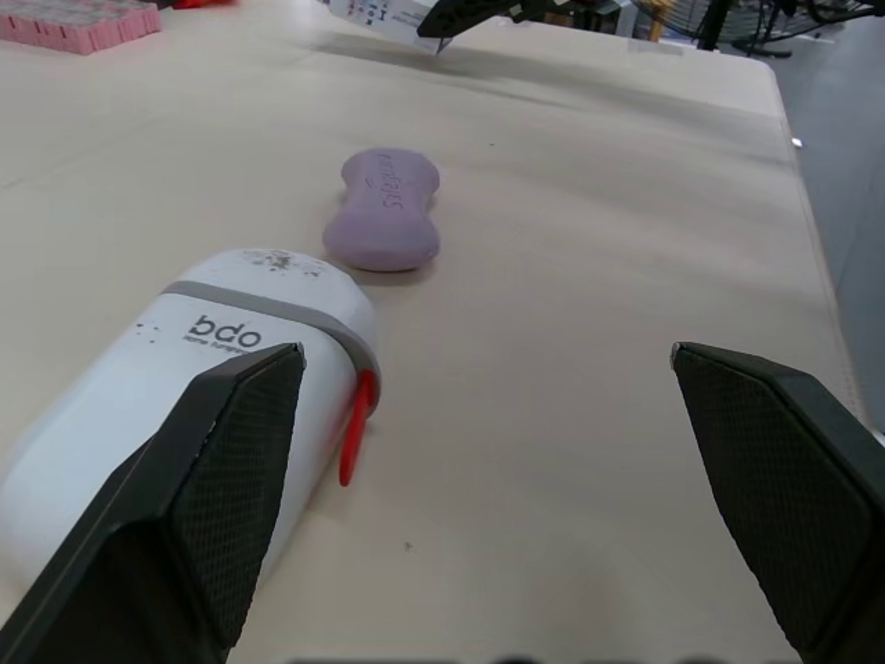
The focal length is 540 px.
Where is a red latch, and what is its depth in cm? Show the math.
Position in the image: (356, 430)
Opposite edges: (341, 486), (370, 372)
Size in pixels = sqrt((370 - 341)^2 + (486 - 372)^2) = 118 px
True size ≈ 3.2 cm
Distance = focal length * true size / size in pixels = 540 * 3.2 / 118 = 14.6 cm
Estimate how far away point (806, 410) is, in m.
0.07
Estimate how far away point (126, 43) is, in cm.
46.5
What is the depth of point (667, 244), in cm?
25.4
